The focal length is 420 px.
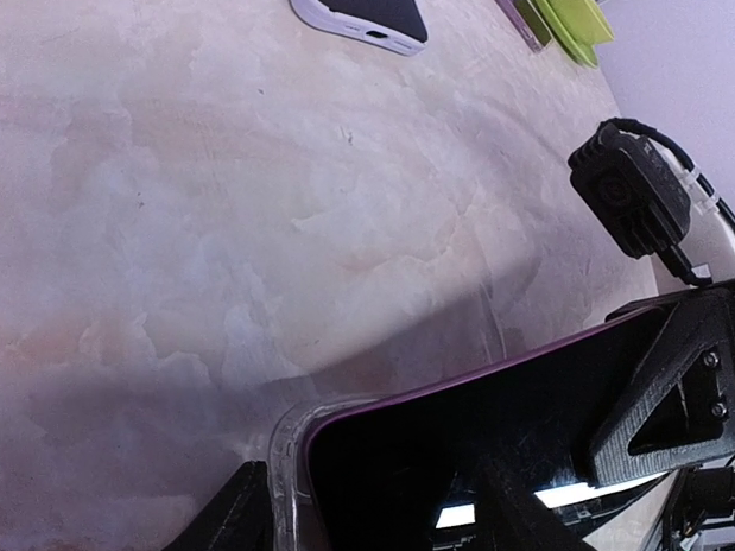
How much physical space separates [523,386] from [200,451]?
89 millimetres

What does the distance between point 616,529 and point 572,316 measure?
164mm

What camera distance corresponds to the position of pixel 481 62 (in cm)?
24.0

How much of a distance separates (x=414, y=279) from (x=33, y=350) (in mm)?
121

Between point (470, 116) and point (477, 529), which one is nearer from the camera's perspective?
point (477, 529)

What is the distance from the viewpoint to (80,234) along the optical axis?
0.084 m

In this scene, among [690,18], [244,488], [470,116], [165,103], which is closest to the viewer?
[244,488]

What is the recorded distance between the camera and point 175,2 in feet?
0.369

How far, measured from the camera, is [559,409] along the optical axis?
114mm

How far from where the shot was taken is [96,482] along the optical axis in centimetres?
7.3

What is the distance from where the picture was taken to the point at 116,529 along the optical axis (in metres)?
0.072

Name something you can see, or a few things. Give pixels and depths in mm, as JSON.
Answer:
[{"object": "purple phone", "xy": [485, 438], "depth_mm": 108}]

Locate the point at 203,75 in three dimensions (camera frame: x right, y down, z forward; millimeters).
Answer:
(-51, -63, 115)

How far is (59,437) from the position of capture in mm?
71

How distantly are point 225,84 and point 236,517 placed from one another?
120 millimetres

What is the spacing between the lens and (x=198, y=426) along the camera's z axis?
92mm

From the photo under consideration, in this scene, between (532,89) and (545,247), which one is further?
(532,89)

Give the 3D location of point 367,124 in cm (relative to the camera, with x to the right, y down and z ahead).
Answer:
(0.0, -5.8, 15.5)
